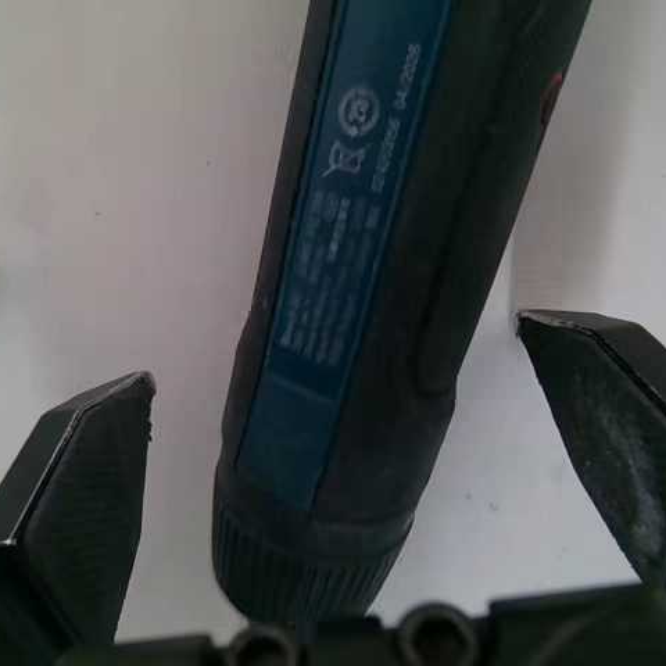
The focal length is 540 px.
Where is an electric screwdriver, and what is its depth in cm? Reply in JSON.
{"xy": [423, 103], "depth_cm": 6.9}
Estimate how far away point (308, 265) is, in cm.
7.6
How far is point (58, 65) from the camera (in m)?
0.099
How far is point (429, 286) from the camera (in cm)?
7.7
